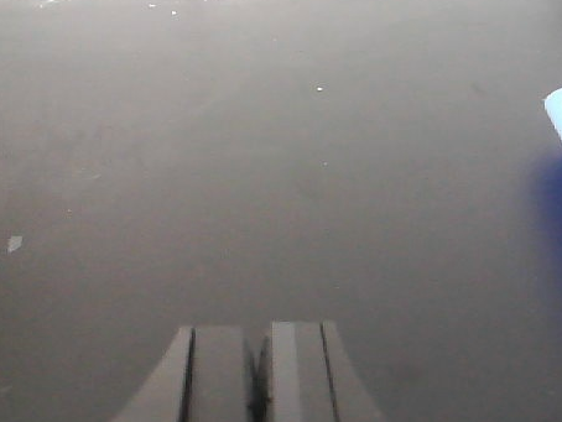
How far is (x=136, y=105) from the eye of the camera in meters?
0.496

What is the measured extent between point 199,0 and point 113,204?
1.335 feet

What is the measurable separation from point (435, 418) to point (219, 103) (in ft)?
1.046

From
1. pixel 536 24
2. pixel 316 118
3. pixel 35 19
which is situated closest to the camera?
pixel 316 118

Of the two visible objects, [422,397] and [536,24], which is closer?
[422,397]

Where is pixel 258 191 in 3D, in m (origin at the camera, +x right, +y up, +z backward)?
(-0.015, 0.013, -0.391)

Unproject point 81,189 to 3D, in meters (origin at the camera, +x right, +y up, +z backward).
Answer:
(-0.131, 0.014, -0.397)

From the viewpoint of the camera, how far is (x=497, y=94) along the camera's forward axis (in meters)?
0.491

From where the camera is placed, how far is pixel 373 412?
8.9 cm

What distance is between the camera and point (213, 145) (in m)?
0.441

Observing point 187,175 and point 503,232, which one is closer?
point 503,232

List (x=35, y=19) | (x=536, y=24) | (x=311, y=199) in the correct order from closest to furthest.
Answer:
(x=311, y=199) → (x=536, y=24) → (x=35, y=19)

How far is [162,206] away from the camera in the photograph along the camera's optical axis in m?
0.381

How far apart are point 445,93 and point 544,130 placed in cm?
8.6

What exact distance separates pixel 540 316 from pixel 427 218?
0.288 ft

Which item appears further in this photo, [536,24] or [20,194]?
[536,24]

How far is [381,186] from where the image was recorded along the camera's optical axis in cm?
39.1

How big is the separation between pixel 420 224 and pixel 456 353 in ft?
0.316

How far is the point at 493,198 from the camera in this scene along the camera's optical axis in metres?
0.378

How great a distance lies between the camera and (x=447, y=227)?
0.356 m

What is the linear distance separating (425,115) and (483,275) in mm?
179

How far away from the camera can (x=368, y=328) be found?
0.293 metres

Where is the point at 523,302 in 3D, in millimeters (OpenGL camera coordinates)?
(119, -45, -306)
